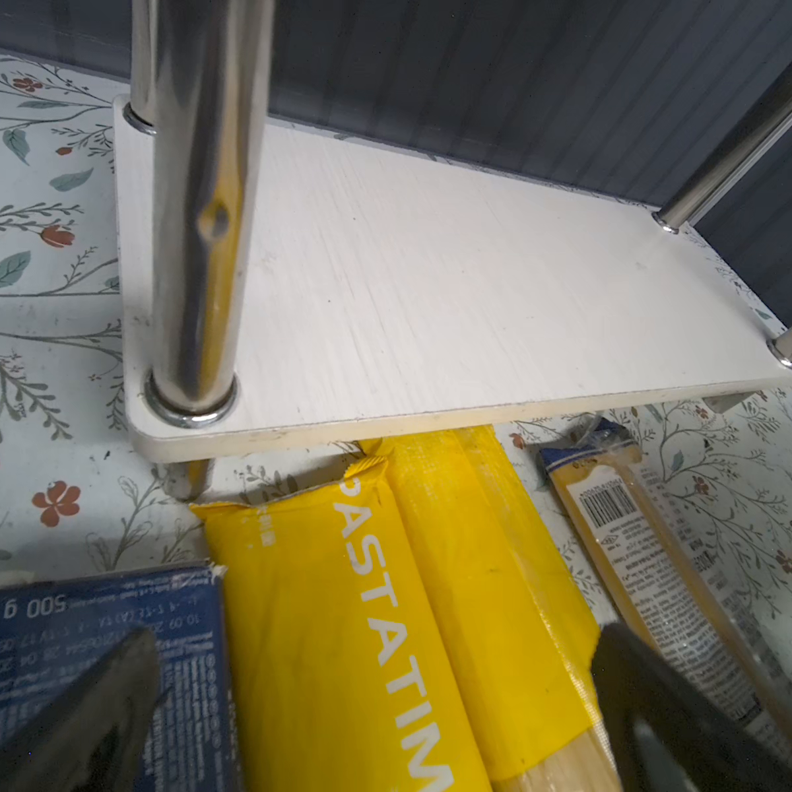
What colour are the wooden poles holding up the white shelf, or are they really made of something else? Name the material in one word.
Metal
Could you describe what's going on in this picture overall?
A white shelf on shiny poles stands on a surface with a floral pattern, in front of a dark panelled backdrop. Several food packages lie in front of it, and dark gripper fingers reach in from the bottom edge.
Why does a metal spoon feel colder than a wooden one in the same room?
Metal conducts heat away from your hand faster than wood does.
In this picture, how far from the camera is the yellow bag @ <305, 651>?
From the lens, the yellow bag @ <305, 651> is about 6.2 inches away.
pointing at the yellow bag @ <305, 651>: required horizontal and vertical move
The gripper is lined up with the yellow bag @ <305, 651> once it moves 1.0 inches to the left and 2.3 inches down.
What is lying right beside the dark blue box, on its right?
A yellow pasta package
